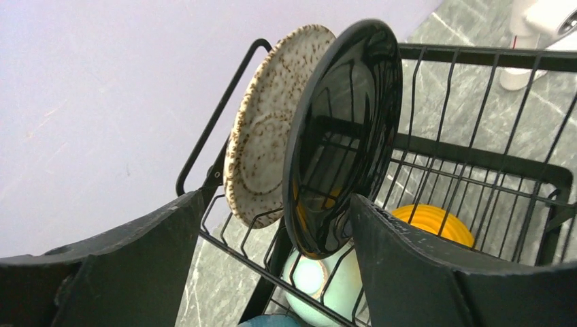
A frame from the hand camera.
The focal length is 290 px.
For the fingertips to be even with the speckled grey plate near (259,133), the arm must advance 7.8 centimetres.
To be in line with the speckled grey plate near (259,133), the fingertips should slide 1.6 centimetres to the left.
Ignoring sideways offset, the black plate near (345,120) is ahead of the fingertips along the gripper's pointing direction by 6.1 centimetres.
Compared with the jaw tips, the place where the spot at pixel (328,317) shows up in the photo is lower.
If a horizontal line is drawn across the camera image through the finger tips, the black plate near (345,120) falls above it.
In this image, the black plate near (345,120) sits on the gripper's right.
